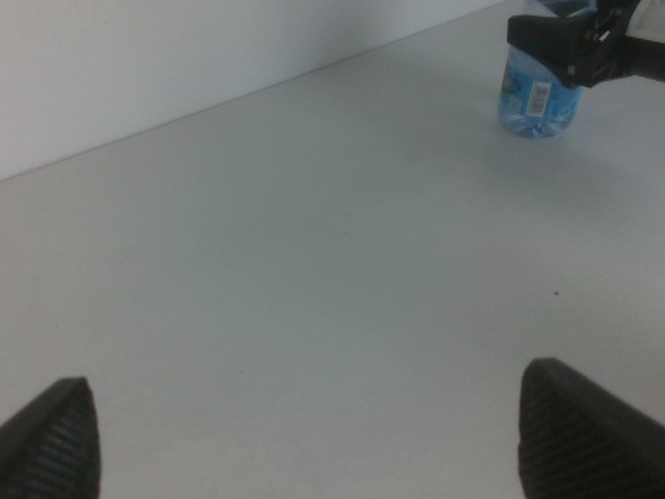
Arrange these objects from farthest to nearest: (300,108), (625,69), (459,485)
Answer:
(300,108)
(625,69)
(459,485)

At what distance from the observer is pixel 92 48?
54.6cm

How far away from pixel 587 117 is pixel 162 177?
0.373 meters

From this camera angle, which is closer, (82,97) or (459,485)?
(459,485)

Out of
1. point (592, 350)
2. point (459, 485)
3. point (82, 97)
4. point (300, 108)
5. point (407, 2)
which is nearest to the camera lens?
point (459, 485)

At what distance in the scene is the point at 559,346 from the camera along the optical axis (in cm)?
45.2

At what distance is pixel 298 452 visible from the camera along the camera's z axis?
0.399 metres

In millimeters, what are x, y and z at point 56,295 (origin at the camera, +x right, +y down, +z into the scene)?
(-195, 33, 484)

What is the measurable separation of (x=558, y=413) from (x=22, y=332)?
1.418 ft

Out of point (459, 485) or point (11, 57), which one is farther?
point (11, 57)

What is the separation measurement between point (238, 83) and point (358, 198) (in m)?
0.187

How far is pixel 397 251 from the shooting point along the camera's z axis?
51.0 cm

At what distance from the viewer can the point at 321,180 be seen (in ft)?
1.861

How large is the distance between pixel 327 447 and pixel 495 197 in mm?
252

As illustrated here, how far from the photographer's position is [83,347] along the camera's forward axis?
17.78 inches

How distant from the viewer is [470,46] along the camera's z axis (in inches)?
28.09

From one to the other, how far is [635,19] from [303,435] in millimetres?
361

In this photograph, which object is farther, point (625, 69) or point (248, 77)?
point (248, 77)

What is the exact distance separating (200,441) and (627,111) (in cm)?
46.9

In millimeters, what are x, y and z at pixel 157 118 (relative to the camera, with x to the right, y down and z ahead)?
(-159, -119, 623)

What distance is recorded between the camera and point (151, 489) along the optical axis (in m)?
0.384

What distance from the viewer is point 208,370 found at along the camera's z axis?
43.9 cm

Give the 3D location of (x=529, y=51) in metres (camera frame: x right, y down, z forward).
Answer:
(0.151, -0.152, 0.542)
